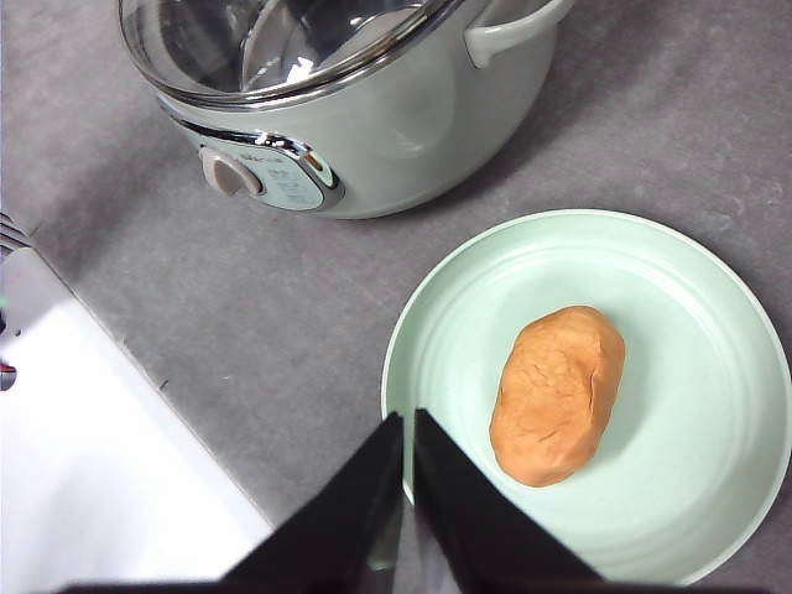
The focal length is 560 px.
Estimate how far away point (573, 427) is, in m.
0.259
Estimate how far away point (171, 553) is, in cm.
35.2
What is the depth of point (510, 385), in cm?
27.6
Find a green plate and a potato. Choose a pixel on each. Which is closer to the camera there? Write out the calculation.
Green plate: at (693, 274), depth ≈ 29.5 cm
Potato: at (557, 394), depth ≈ 26.3 cm
Compare the depths: 26.3 < 29.5
Answer: potato
